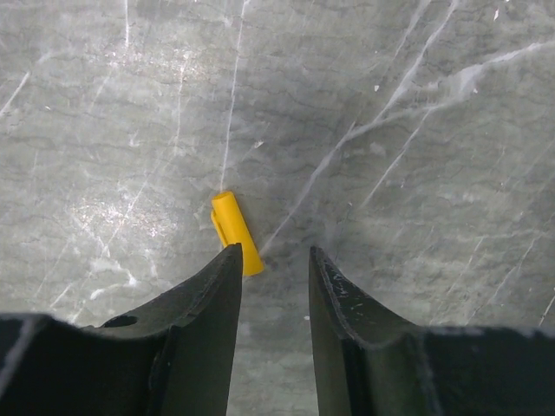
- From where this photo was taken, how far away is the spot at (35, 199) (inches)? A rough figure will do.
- 7 inches
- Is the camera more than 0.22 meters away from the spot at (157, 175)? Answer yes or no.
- No
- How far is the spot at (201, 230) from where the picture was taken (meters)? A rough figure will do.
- 0.19 meters
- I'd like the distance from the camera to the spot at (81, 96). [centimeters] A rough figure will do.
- 16 centimeters
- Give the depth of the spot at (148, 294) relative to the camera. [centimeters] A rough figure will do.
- 19 centimeters
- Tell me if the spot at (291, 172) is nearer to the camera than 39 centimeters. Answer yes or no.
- Yes
